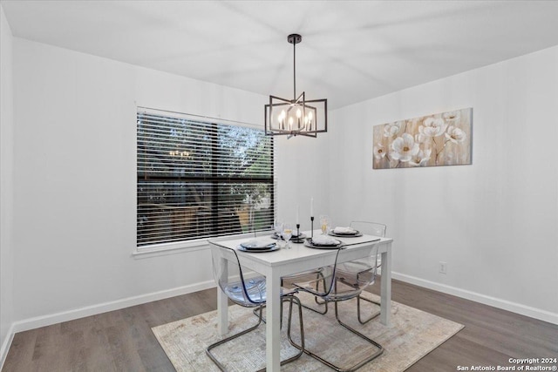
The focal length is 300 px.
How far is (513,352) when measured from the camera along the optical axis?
221 cm

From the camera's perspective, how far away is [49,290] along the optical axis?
8.67 feet

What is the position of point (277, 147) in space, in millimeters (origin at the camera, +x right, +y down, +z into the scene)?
(-19, -548, 4254)

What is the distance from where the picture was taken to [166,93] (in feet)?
10.8

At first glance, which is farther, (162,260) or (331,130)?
(331,130)

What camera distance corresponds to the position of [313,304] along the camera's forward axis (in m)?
3.09

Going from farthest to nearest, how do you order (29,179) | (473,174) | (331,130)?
(331,130) → (473,174) → (29,179)

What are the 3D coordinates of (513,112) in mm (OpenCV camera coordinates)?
(2311, -723, 2938)

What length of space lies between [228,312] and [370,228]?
1.79 m

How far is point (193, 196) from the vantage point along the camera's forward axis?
3549mm

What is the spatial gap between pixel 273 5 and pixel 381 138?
2569mm

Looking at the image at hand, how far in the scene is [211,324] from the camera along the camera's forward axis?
263 cm

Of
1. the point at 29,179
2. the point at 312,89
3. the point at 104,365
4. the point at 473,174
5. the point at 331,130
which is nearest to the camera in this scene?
the point at 104,365

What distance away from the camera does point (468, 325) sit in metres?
2.63

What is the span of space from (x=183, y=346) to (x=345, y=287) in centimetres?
133

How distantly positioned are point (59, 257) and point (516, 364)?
3.73 metres

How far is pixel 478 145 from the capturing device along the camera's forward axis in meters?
3.19

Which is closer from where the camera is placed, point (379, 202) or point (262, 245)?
point (262, 245)

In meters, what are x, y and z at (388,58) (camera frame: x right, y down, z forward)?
(1.08, -1.25, 2.93)

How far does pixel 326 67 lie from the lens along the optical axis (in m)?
3.14

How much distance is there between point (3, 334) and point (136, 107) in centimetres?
219

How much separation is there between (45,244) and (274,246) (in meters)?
2.07
